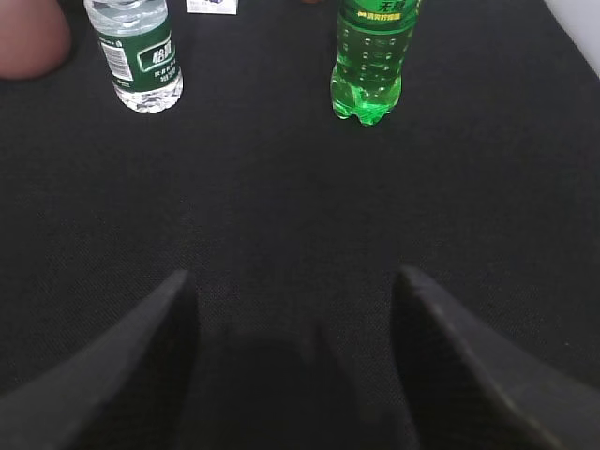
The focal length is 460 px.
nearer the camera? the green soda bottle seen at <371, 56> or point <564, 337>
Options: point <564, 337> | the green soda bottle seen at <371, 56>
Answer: point <564, 337>
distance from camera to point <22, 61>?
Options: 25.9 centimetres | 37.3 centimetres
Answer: 37.3 centimetres
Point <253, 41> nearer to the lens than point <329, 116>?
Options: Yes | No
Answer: No
